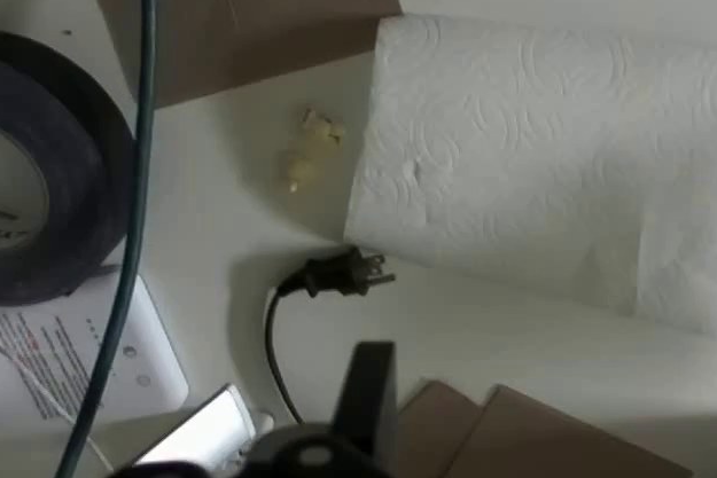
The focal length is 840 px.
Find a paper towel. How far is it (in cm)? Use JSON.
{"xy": [593, 164], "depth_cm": 49.1}
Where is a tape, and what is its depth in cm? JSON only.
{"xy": [17, 109], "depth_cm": 45.5}
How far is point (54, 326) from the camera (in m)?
0.540
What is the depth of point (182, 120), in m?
0.503
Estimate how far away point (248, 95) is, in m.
0.494
